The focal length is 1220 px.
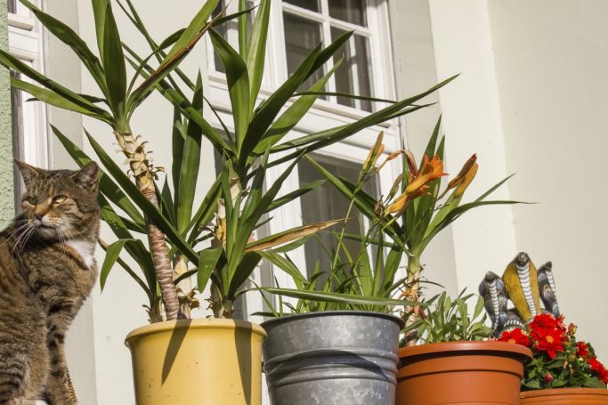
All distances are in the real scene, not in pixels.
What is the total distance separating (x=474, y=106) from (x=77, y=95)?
2171 mm

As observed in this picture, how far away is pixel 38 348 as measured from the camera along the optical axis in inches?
86.0

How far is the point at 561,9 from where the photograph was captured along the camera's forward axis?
4221 millimetres

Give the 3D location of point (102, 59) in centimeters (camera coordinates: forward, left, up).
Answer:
(229, 38, 27)

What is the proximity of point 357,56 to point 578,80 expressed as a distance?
0.76 metres

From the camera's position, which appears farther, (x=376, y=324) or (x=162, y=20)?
(x=162, y=20)

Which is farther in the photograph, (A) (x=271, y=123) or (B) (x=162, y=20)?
(B) (x=162, y=20)

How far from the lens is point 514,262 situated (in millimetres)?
3533

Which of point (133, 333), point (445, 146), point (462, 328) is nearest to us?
point (133, 333)

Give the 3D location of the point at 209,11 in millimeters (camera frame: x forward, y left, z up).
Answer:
(2359, 183, 371)

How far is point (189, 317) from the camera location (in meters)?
2.43

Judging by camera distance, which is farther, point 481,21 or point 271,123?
point 481,21

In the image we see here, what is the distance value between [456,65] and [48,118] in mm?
1601

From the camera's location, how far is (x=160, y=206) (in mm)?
2428

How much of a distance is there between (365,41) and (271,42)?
53 cm

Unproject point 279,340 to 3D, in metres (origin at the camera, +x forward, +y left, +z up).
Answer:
(2.52, 0.05, -0.29)

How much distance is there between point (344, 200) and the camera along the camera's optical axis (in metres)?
4.01

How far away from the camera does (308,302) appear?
2793mm

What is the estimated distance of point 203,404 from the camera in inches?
87.4

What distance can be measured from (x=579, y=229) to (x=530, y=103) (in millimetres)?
494

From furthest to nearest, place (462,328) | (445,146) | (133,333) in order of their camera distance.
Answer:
(445,146) > (462,328) > (133,333)

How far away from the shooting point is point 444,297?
3.03 metres

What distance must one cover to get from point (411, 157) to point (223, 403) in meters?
0.91
